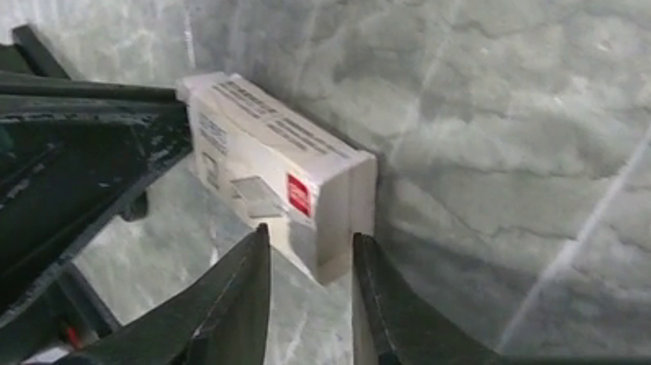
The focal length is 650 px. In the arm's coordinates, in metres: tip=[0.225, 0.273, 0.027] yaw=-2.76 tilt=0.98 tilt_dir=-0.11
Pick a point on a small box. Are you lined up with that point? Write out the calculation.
Small box: pixel (285, 175)
Going straight down, the gripper lands at: (309, 248)
Error right in the picture ≈ -0.005 m
Error up in the picture ≈ 0.018 m
Picture right, in the arm's axes = (cos(yaw), sin(yaw)) = (cos(-2.76), sin(-2.76)) = (-0.928, -0.372)
Picture up, in the arm's axes = (-sin(yaw), cos(yaw)) = (0.372, -0.928)
Move = error right × picture right + error up × picture up = -0.005 × (-0.928, -0.372) + 0.018 × (0.372, -0.928) = (0.011, -0.015) m
New position = tip + move = (0.225, 0.273) + (0.011, -0.015) = (0.236, 0.258) m
Length of the move = √(0.011² + (-0.015)²) = 0.019 m
Lined up (within 0.02 m)? 0.019 < 0.02, so yes
